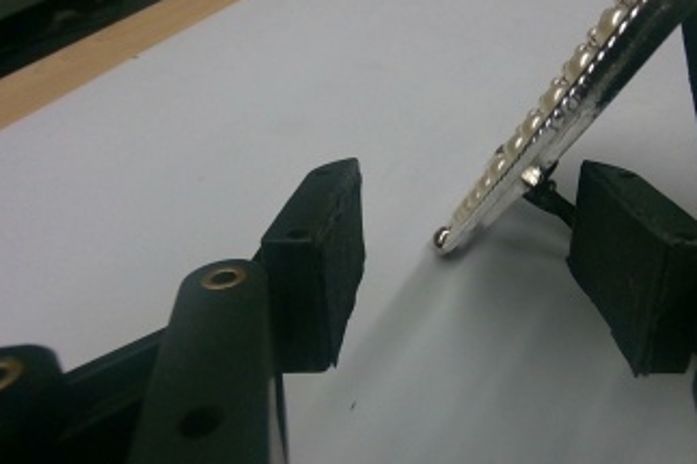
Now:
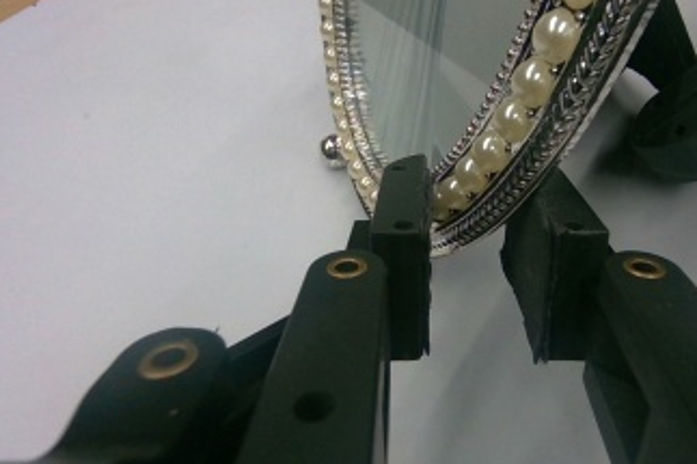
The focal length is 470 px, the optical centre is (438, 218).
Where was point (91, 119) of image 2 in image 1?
[203, 181]
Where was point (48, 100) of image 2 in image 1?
[158, 157]
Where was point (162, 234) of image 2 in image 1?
hidden
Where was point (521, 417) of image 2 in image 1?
out of view
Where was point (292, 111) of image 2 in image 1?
[395, 192]
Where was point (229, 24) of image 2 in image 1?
[324, 97]
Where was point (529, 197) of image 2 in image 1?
on the gripper
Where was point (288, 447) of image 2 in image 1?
on the gripper
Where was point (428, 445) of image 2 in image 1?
out of view
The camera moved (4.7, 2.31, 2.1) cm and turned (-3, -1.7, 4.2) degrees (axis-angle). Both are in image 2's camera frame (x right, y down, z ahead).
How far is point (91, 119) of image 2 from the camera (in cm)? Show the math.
Same point in image 1: (203, 181)
Lens distortion: small
Without the rotation = (203, 181) rotated by (3, 1.7, -4.2) degrees = (216, 174)
Parallax in x = 216 - 91 = 125 px
Pixels from centre = 216 - 438 = -222 px
Depth = (focal length * move right - pixels from centre * move ahead) / parallax = (470 * 4.7 - (-222) * 2.1) / 125 = (2209 - (-466.2)) / 125 = 2675.2 / 125 = 21.4 cm
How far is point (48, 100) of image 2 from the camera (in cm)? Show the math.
Same point in image 1: (158, 157)
Lens distortion: small
Without the rotation = (158, 157) rotated by (3, 1.7, -4.2) degrees = (170, 153)
Parallax in x = 170 - 48 = 122 px
Pixels from centre = 170 - 438 = -268 px
Depth = (focal length * move right - pixels from centre * move ahead) / parallax = (470 * 4.7 - (-268) * 2.1) / 122 = (2209 - (-562.8)) / 122 = 2771.8 / 122 = 22.7 cm
